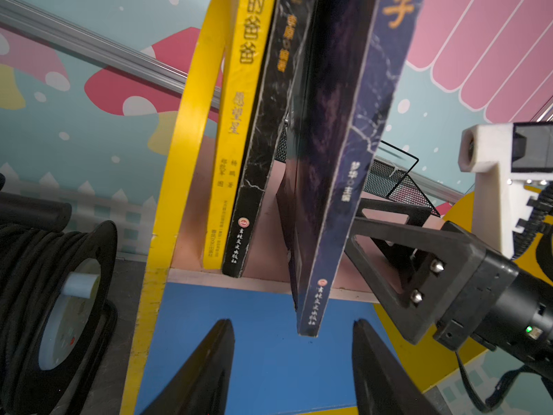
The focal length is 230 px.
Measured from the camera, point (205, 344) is 8.1 cm away.
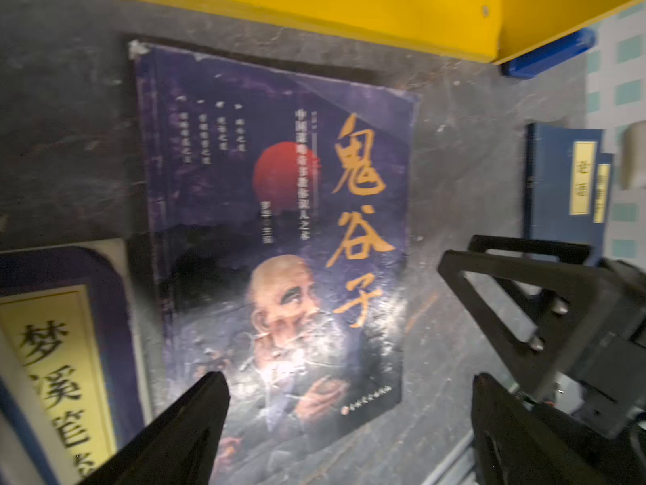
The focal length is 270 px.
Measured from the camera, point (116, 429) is 13.0 cm away.
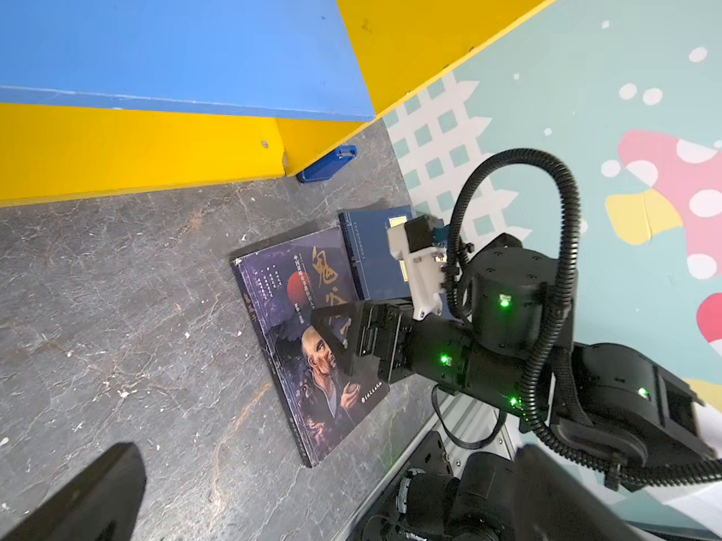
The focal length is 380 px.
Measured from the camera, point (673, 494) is 27.6 cm away.
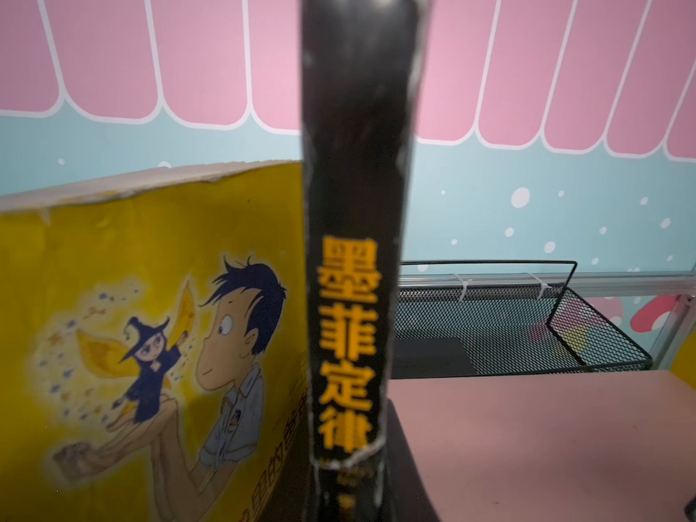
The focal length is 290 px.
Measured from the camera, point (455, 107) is 40.7 cm away.
